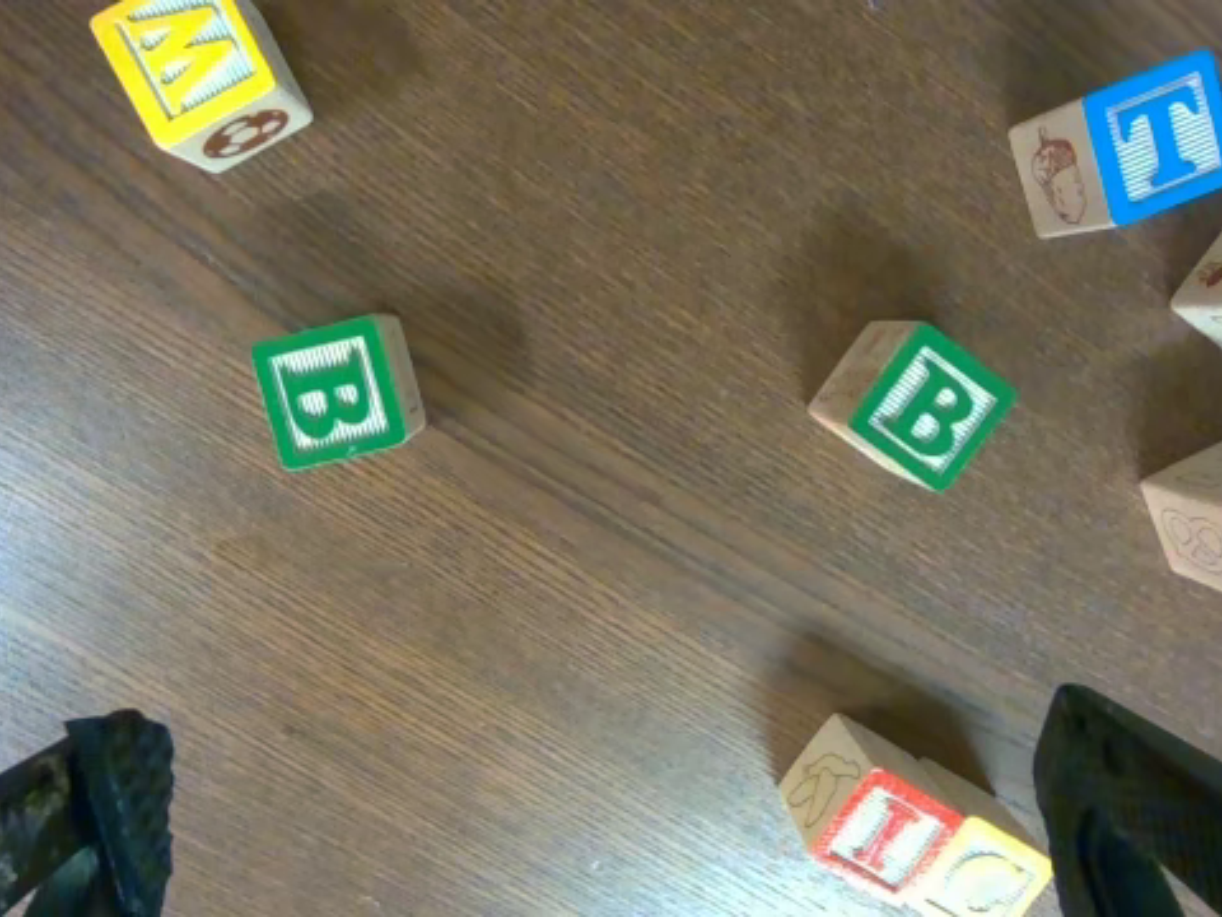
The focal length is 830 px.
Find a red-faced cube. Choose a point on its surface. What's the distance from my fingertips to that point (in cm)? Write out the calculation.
Where the fingertips would meet: pixel (570, 752), depth ≈ 9.5 cm
Red-faced cube: pixel (874, 818), depth ≈ 21.0 cm
Forward = object depth - fingertip depth = 21.0 - 9.5 = 11.5 cm
Right of the fingertips ≈ 7.7 cm
Down from the fingertips ≈ 5.8 cm
Distance = √(forward² + right² + down²) = √(11.5² + 7.7² + 5.8²) = 15.0 cm
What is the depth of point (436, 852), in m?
0.24
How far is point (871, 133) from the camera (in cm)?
21.1
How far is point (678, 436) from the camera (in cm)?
22.3
